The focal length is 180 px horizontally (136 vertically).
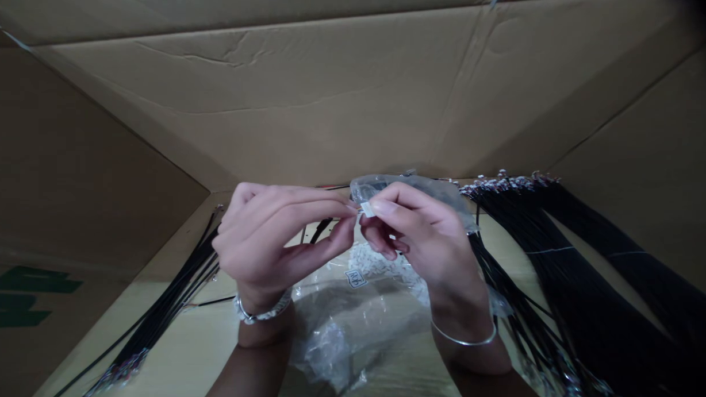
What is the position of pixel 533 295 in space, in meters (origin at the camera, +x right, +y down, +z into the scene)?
(0.328, 0.235, 0.336)

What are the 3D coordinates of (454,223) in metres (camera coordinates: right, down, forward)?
(0.067, 0.022, 0.120)

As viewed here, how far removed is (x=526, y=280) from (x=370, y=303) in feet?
1.012

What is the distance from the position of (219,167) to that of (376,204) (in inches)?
23.38

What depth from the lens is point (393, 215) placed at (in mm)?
111

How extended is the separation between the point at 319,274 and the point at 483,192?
0.487 m

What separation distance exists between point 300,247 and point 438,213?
0.325ft

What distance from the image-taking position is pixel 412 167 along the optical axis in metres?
0.538

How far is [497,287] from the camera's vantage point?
33.8 centimetres

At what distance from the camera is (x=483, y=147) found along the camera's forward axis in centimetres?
48.2

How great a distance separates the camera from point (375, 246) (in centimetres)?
13.0

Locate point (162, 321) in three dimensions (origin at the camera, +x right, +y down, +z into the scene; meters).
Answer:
(-0.352, 0.303, 0.326)

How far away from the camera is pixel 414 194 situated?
0.125m

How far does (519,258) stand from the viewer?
1.263ft

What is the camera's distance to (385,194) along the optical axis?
125 mm

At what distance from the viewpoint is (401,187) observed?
0.413 ft
